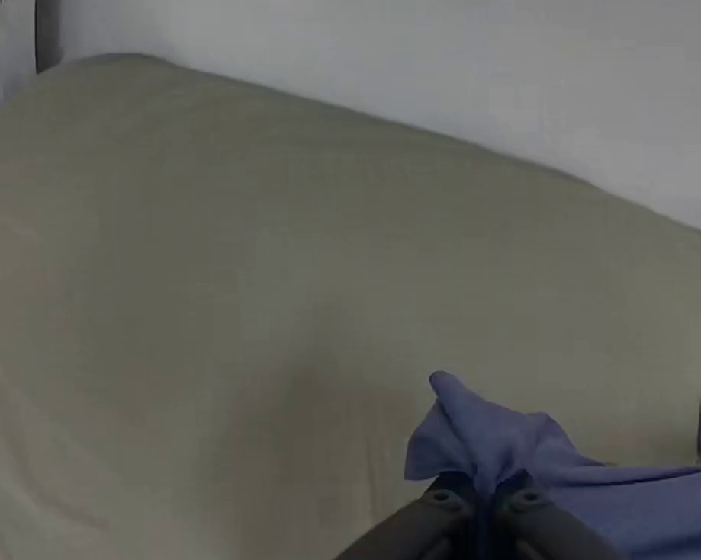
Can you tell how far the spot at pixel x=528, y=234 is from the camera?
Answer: 0.569 metres
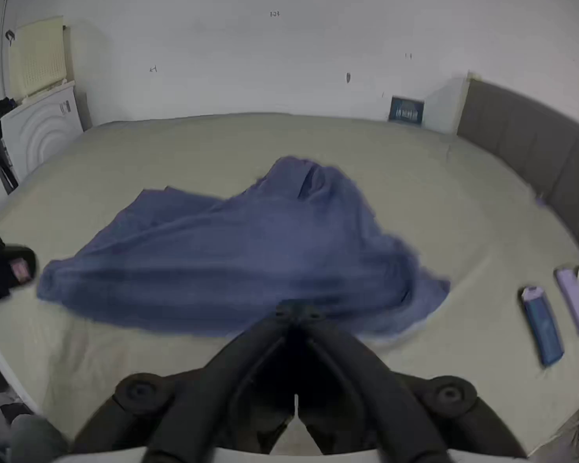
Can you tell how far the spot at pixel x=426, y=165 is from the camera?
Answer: 0.511 metres
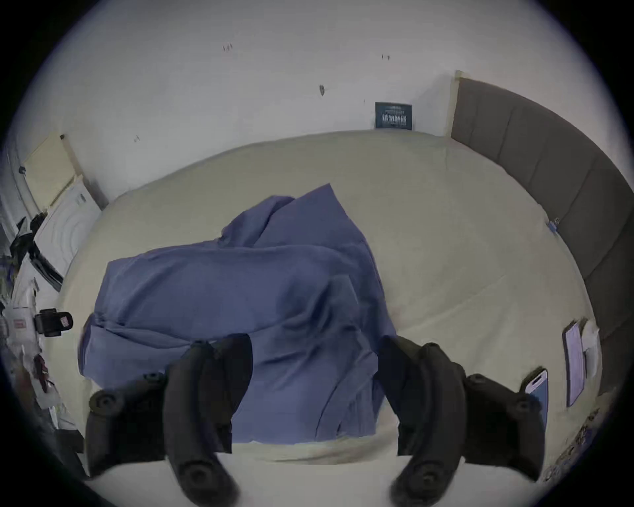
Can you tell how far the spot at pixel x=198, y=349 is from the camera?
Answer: 0.066 metres
